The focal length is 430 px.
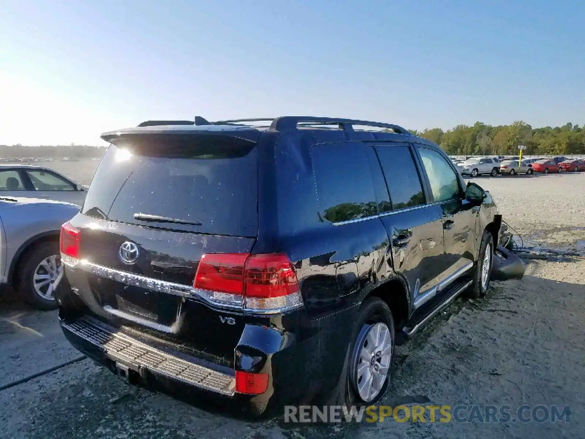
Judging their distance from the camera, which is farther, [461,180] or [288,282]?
[461,180]

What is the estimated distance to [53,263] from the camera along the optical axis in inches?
191

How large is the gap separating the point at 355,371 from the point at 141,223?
1.61 metres

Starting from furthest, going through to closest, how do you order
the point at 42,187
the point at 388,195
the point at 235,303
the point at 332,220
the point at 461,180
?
the point at 42,187 > the point at 461,180 > the point at 388,195 > the point at 332,220 > the point at 235,303

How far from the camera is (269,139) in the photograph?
7.73ft

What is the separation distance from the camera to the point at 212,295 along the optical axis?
2197 mm

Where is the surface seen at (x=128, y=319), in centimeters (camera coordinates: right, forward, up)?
(-99, 259, -60)

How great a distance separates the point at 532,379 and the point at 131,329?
308 cm

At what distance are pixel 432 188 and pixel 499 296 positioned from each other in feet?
7.53

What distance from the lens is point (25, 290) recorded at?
458 centimetres

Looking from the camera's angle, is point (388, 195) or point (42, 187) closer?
point (388, 195)

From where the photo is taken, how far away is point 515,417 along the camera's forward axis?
9.75 feet

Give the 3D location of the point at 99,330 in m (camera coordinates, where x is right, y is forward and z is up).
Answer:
(-1.24, 2.77, -0.71)

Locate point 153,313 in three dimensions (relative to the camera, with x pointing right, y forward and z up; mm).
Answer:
(-795, 2467, -538)

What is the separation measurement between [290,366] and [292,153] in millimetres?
1144

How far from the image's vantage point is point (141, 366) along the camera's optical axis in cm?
238

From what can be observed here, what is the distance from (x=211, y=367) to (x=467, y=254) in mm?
3256

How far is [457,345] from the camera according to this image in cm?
402

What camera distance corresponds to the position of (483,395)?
3.22 metres

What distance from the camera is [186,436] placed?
8.98 ft

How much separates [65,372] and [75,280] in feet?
3.50

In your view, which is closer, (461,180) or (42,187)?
(461,180)

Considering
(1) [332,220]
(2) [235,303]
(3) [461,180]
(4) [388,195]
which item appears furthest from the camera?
(3) [461,180]
